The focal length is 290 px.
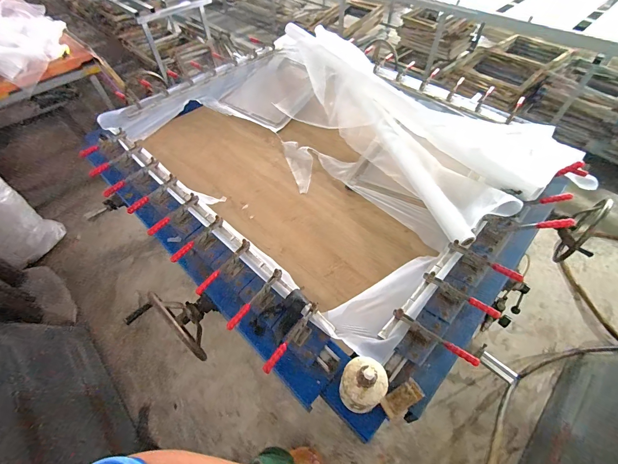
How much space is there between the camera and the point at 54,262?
5.875 feet

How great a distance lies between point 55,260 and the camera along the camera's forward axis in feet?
5.878

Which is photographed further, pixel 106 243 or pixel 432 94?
pixel 106 243

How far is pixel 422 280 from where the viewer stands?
2.851 ft

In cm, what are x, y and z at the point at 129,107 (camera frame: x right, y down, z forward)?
(-89.7, -62.2, 146.7)

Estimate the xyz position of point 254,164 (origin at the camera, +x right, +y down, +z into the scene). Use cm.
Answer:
(-25.4, -31.6, 137.7)

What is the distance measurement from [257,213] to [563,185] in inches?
47.39

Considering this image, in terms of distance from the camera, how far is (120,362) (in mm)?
1417

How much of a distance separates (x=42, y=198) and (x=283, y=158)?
5.914 ft

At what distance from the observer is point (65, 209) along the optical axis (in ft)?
6.623

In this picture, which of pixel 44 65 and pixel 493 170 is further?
pixel 44 65

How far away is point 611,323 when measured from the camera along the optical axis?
4.881 ft

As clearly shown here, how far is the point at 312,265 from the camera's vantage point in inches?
41.63

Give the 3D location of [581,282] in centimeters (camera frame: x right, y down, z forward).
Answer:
(148.9, 27.5, 159.8)

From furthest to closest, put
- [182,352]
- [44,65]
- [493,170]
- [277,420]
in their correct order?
[44,65] > [182,352] > [277,420] > [493,170]

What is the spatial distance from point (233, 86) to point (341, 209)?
3.327 feet

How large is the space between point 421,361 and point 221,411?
0.977 m

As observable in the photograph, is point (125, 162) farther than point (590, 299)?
No

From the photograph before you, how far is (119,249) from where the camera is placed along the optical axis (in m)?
1.821

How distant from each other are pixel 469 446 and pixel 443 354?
2.441 feet

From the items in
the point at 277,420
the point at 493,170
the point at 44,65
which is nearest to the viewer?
the point at 493,170

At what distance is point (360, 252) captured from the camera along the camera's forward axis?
1.076 m

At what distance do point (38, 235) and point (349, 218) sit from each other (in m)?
1.861
